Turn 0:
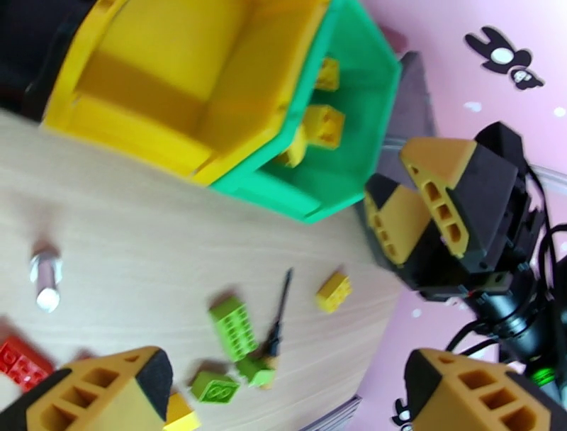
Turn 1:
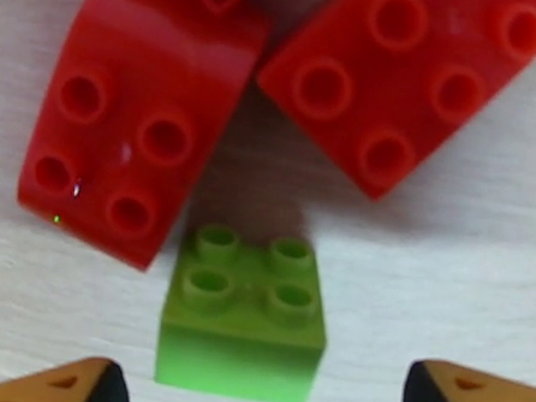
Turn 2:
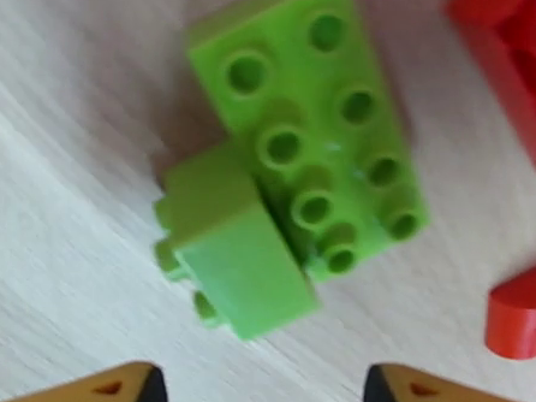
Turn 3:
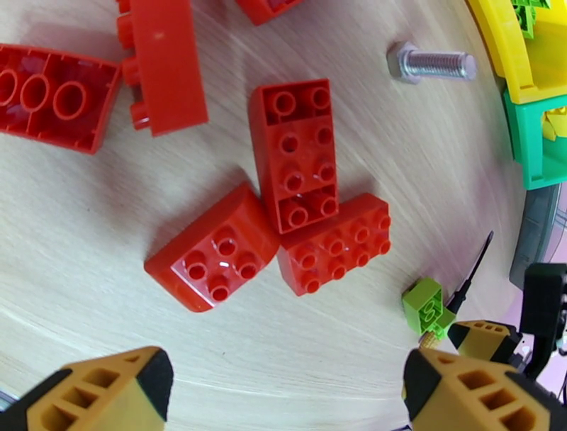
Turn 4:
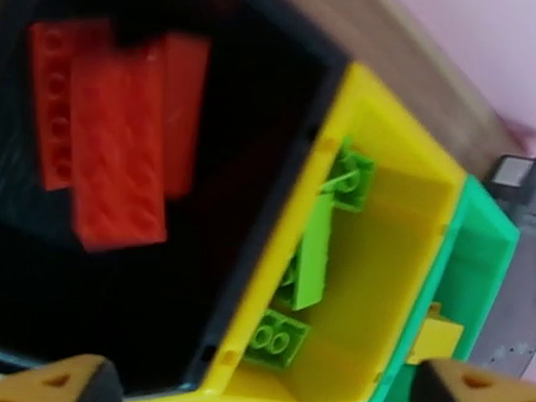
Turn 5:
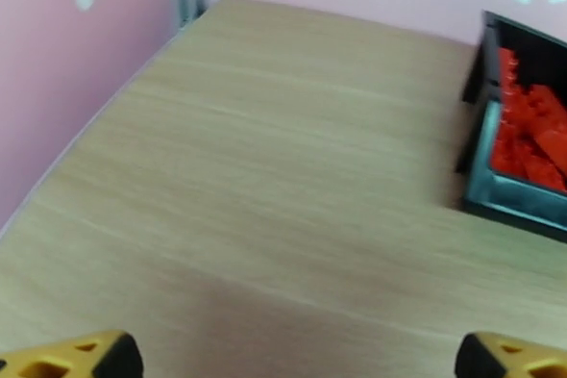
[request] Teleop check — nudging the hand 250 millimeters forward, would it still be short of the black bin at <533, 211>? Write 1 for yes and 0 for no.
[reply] 0
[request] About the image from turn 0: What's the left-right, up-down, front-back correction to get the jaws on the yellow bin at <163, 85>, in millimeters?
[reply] 86 millimeters to the left, 87 millimeters up and 143 millimeters forward to reach the yellow bin at <163, 85>.
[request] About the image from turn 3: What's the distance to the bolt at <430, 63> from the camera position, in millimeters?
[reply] About 122 millimeters.
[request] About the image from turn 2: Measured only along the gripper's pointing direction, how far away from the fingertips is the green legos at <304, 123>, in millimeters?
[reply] Close to 29 millimeters.
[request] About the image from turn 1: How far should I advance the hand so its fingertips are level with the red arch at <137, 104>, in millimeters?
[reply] 19 millimeters along the approach axis.
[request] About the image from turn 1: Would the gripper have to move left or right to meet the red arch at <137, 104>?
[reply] It's left for the red arch at <137, 104>.
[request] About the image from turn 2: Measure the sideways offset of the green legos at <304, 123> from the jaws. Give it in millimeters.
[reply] Should be 6 millimeters to the right.
